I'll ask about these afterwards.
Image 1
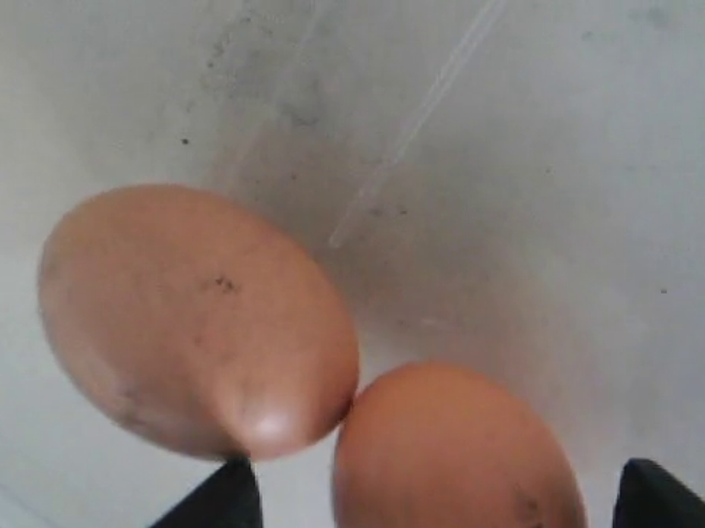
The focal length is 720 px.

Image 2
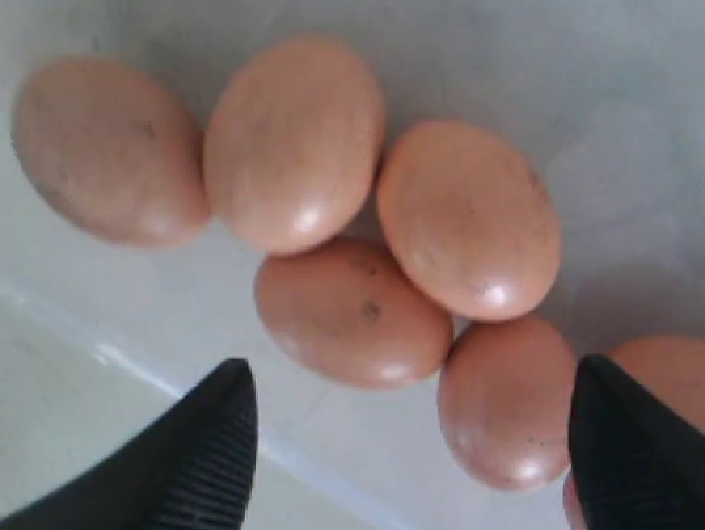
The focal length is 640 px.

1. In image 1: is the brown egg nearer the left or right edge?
Left
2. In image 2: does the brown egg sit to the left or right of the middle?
Right
